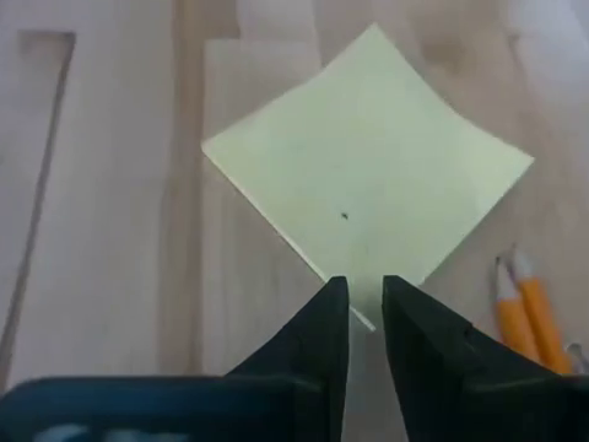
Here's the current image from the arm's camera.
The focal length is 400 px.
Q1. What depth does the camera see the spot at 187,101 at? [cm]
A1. 14.6

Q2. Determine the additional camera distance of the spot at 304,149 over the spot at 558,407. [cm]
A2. 10.3

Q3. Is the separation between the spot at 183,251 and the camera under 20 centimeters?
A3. yes

